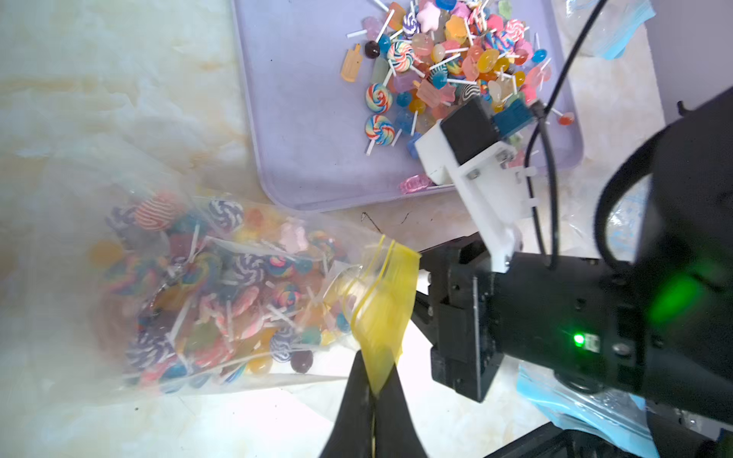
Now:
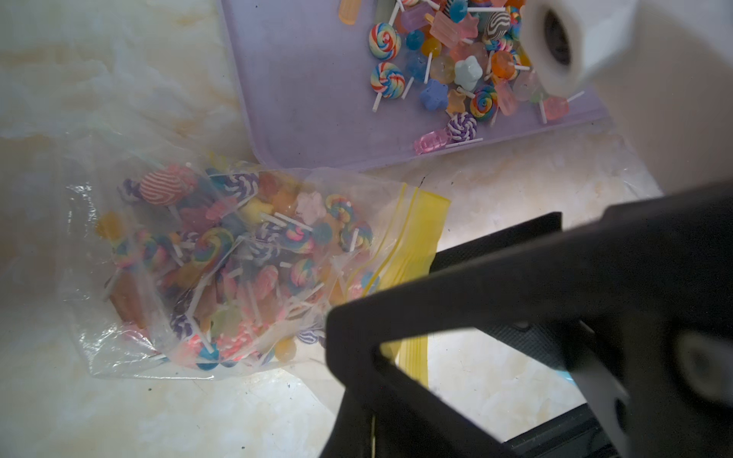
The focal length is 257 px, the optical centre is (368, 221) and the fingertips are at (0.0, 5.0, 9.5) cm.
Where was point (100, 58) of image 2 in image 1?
[126, 92]
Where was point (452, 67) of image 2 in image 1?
[433, 123]
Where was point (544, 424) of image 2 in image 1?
[508, 445]
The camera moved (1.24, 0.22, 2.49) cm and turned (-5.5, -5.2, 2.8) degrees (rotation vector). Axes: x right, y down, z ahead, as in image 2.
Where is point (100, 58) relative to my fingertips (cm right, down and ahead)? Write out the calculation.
Same point in image 1: (126, 92)
Lens distortion: small
With the camera's turn undone = (126, 92) rotated by (5.5, 5.2, -2.8) degrees = (150, 83)
Shift in x = 150 - 100 = 50 px
Pixels from centre = 150 - 368 = -218 px
Depth = (focal length · move right - pixels from centre · move ahead) / shift = (257 · 1.24 - (-218) · 2.49) / 50 = (318.68 - (-542.82)) / 50 = 861.5 / 50 = 17.2 cm
Right of the camera ≈ -18.0 cm
Down from the camera ≈ -10.3 cm
From the fingertips = (right, down, depth) - fingertips = (-18.0, -10.3, 17.2) - (0.0, 5.0, 9.5) = (-18.0, -15.3, 7.7) cm
Is that point where the fingertips would close? no
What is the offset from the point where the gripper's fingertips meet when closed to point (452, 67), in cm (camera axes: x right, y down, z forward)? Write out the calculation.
Same point in image 1: (433, 123)
Lens distortion: small, but non-square pixels can throw off triangulation
Depth ≈ 21.4 cm
Right of the camera ≈ 7.0 cm
Down from the camera ≈ -12.0 cm
From the fingertips = (right, down, depth) - fingertips = (7.0, -12.0, 21.4) - (0.0, 5.0, 9.5) = (7.0, -17.0, 11.9) cm
Is that point where the fingertips would close? no
